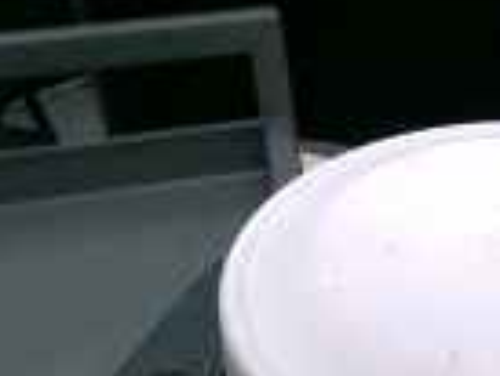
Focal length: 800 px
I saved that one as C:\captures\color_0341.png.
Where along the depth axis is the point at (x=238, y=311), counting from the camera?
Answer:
It's about 2.8 inches away.
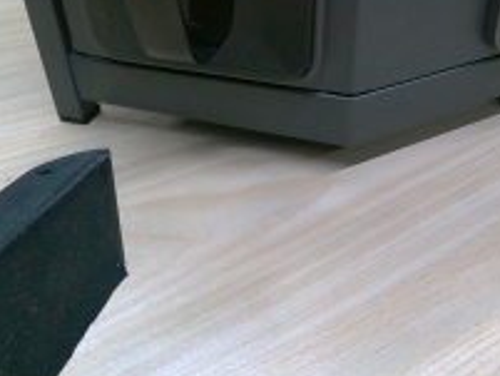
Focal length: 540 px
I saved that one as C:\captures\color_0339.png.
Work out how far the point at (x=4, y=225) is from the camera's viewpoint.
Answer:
Looks like 2.8 inches.
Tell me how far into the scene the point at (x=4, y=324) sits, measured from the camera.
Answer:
Depth: 2.7 inches.
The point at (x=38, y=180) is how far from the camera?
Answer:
Close to 3.3 inches.
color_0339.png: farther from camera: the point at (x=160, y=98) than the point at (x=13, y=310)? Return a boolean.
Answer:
True
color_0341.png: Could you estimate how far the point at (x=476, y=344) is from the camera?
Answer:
It's about 2.5 inches away.
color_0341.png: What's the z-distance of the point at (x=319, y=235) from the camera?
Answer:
Maybe 3.2 inches.
